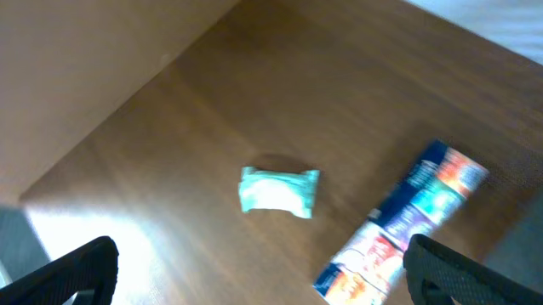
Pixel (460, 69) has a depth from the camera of 0.477 m.
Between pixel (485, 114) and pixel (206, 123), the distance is 0.475 m.
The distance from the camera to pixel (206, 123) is 0.520 m.
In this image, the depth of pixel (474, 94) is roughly 0.456 m.
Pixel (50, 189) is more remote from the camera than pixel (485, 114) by 0.081 m.
